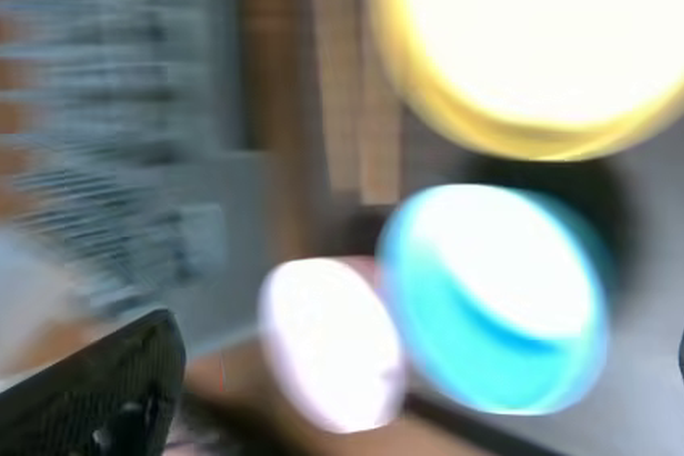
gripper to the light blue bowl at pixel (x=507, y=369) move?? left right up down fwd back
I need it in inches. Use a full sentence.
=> The hand-frame displacement from the fingertips to the light blue bowl is 2 inches to the right, 6 inches down and 6 inches forward.
